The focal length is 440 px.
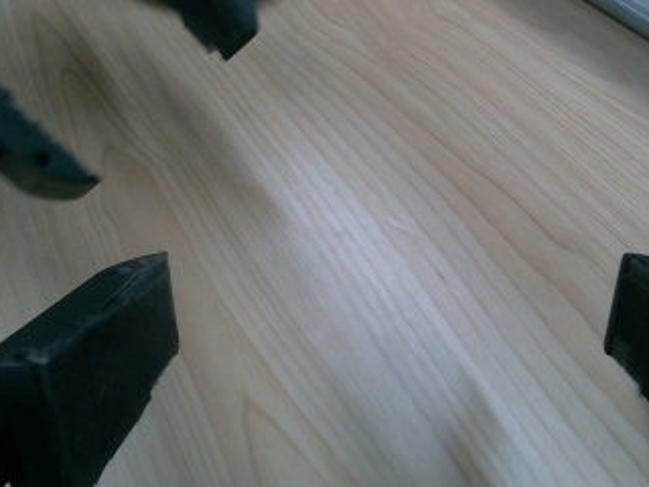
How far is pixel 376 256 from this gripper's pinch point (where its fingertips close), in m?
0.06

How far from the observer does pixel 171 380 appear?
0.15 metres

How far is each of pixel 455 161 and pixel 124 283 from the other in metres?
0.15

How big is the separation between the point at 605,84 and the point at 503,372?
154mm

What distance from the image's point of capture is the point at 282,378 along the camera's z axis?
0.483 ft

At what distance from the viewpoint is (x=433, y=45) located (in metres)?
0.22

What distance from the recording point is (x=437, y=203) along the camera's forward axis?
0.18 metres

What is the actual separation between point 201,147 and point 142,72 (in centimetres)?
5.9

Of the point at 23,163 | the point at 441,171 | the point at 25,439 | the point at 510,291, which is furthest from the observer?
the point at 441,171

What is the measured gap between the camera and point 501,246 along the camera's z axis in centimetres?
16.5

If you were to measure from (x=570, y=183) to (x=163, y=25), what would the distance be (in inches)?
8.47

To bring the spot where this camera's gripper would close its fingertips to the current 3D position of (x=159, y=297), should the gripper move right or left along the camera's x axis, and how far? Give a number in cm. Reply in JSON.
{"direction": "left", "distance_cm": 4.5}

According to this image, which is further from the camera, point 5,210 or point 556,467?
point 5,210

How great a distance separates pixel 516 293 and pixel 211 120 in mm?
148

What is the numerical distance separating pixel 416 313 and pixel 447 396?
2.9 cm

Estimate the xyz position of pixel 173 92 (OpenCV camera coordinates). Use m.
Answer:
(-0.071, -0.071, 0.212)

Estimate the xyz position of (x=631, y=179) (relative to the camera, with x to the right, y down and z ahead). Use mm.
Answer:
(130, -27, 176)

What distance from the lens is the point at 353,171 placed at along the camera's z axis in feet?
0.61

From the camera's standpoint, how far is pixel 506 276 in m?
0.16

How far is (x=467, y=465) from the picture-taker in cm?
13.1

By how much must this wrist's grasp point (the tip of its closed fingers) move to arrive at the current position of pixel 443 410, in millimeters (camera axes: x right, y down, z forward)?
(22, 47, 28)

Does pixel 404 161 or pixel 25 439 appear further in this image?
pixel 404 161

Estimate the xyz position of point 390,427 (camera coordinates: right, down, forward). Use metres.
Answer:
(0.021, 0.058, 0.138)

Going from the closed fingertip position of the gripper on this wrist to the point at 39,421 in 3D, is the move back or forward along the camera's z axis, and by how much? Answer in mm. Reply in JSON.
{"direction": "back", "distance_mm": 57}

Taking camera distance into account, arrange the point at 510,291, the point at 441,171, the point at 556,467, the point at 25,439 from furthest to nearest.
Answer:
the point at 441,171, the point at 510,291, the point at 556,467, the point at 25,439

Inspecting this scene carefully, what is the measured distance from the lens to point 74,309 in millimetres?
64

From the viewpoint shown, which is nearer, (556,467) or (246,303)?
(556,467)
